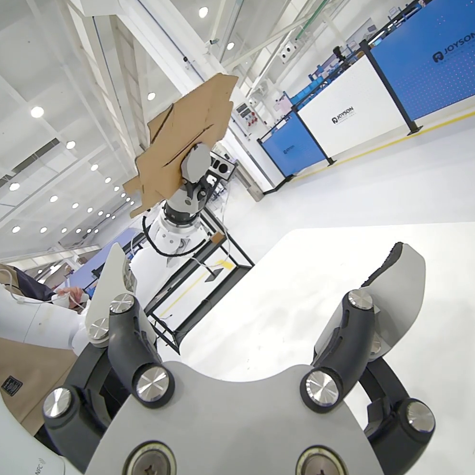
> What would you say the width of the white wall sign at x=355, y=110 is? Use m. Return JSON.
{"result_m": 1.022}
